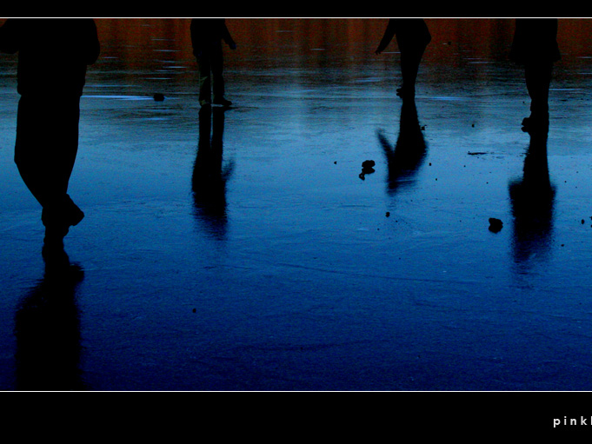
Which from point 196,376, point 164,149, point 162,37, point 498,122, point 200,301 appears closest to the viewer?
point 196,376

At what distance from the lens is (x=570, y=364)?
14.2 feet

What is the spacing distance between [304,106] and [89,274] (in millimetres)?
8886

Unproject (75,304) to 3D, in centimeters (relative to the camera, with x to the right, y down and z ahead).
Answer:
(-114, 43, 517)

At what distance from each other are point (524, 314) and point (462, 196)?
2.98 meters

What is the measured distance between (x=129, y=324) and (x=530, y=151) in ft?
20.8

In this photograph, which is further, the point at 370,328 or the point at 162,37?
the point at 162,37

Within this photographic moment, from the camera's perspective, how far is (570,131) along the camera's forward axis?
11.6 meters

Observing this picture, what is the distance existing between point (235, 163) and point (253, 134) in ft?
6.79

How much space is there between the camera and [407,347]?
4.54 meters

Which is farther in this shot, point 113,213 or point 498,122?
point 498,122

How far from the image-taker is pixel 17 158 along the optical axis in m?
6.60

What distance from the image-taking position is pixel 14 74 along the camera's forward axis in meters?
19.0

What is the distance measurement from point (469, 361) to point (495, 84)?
13899 mm

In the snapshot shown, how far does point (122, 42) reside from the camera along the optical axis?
3135 cm

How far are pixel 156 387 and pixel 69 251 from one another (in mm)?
2345

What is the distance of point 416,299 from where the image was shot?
5222mm

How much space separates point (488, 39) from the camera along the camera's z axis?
108ft

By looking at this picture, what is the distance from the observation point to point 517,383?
4.12m

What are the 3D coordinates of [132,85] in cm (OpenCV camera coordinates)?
(-279, -233, 1702)

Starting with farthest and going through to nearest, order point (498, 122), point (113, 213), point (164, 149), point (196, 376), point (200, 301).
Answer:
point (498, 122), point (164, 149), point (113, 213), point (200, 301), point (196, 376)

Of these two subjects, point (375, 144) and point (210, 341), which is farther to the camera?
point (375, 144)

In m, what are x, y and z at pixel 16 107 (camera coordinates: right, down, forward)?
(-3.79, -1.55, 13.53)
